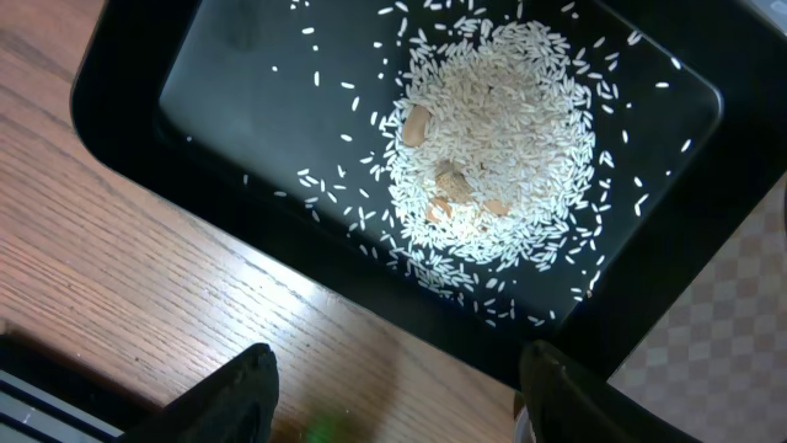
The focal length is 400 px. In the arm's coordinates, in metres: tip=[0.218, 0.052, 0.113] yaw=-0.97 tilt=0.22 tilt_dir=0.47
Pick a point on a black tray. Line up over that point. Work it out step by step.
Black tray: at (178, 142)
Where the gripper would land: (388, 232)
Gap right in the image ≈ -0.106 m
Gap up in the image ≈ 0.046 m
Image right, in the arm's axes = (cos(yaw), sin(yaw)) = (cos(-0.97), sin(-0.97)) = (0.565, -0.825)
Image up, in the arm's axes = (-sin(yaw), cos(yaw)) = (0.825, 0.565)
Move = gap right * image right + gap up * image up = -0.106 * (0.565, -0.825) + 0.046 * (0.825, 0.565) = (-0.022, 0.113) m
Goal = tip + move = (0.218, 0.052) + (-0.022, 0.113) = (0.196, 0.165) m
Length of the move = sqrt((-0.022)^2 + 0.113^2) = 0.115 m
Lined up before the move (within 0.02 m)? 0.115 >= 0.02, so no
